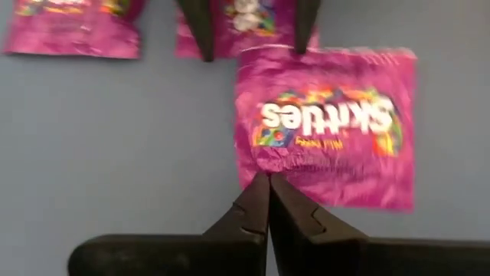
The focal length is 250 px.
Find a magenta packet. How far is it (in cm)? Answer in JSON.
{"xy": [324, 126], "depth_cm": 11.4}
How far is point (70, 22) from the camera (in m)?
0.130
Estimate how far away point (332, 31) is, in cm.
12.6
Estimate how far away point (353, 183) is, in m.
0.111
